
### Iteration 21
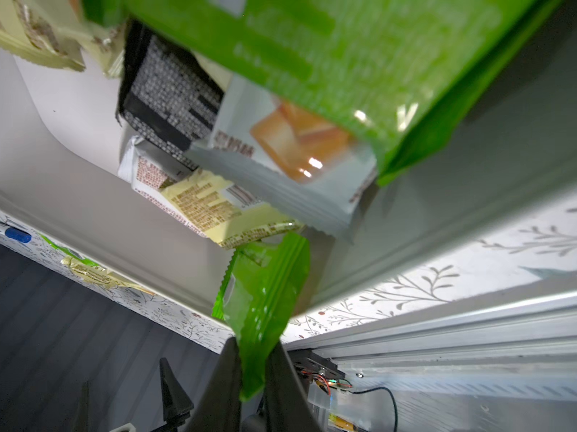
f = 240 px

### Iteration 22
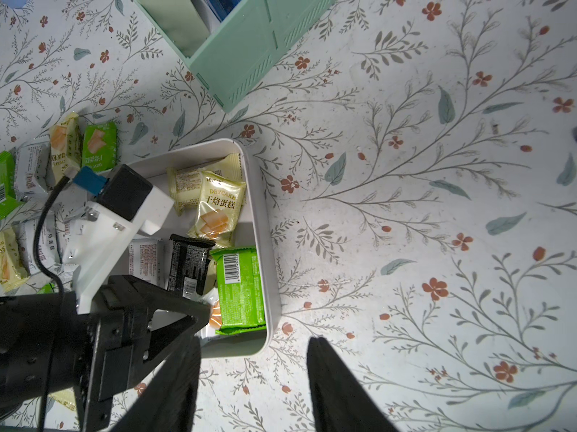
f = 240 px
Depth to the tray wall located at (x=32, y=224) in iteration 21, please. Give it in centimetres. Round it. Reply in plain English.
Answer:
The image puts the tray wall located at (x=32, y=224) in iteration 21 at a depth of 13 centimetres.
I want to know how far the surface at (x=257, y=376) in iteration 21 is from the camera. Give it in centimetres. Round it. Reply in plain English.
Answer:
The distance from the camera to the surface at (x=257, y=376) in iteration 21 is 8 centimetres.
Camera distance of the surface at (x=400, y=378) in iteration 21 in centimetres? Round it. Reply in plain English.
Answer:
The distance from the camera to the surface at (x=400, y=378) in iteration 21 is 31 centimetres.
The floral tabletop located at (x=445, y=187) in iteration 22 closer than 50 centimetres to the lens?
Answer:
Yes
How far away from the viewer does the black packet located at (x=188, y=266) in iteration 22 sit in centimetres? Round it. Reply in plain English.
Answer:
The black packet located at (x=188, y=266) in iteration 22 has a depth from the camera of 26 centimetres.
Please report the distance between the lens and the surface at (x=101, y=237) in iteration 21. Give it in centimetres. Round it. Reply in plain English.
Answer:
The surface at (x=101, y=237) in iteration 21 appears at a camera distance of 14 centimetres.
